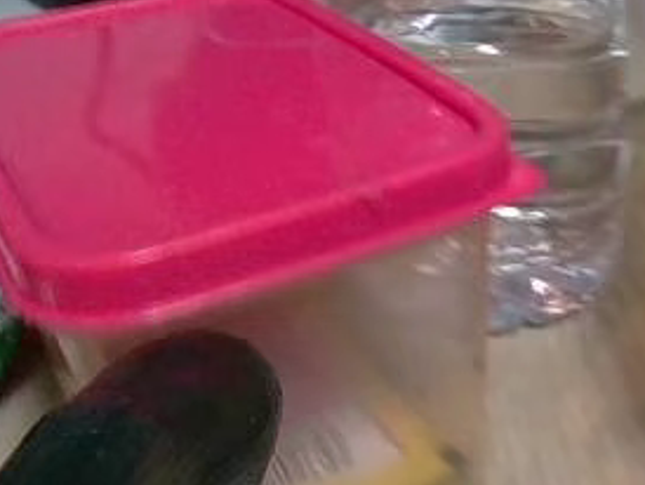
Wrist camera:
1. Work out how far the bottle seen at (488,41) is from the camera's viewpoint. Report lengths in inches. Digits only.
7.0
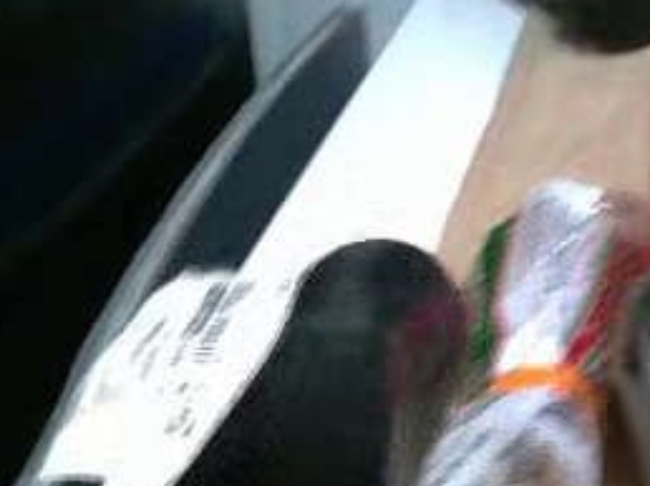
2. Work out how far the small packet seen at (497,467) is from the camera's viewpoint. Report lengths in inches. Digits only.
6.0
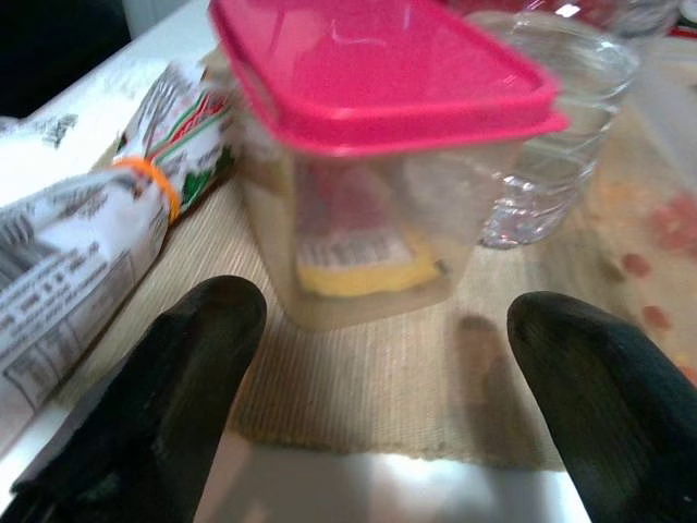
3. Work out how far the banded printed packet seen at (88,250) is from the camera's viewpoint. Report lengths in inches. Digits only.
4.2
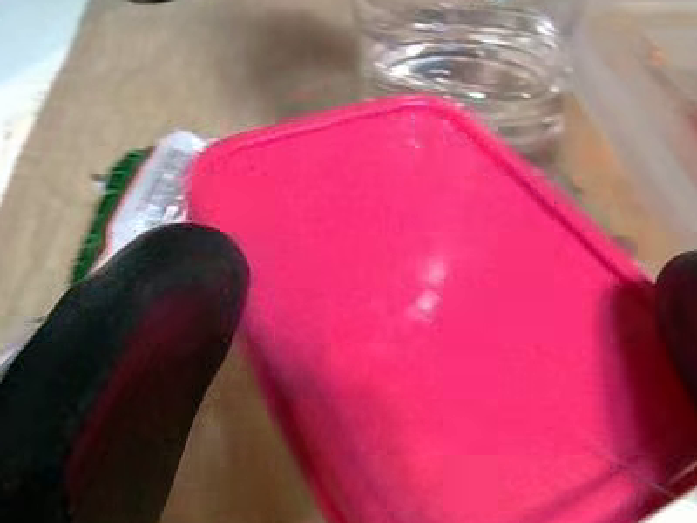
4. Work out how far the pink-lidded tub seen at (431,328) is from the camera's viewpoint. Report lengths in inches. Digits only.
4.3
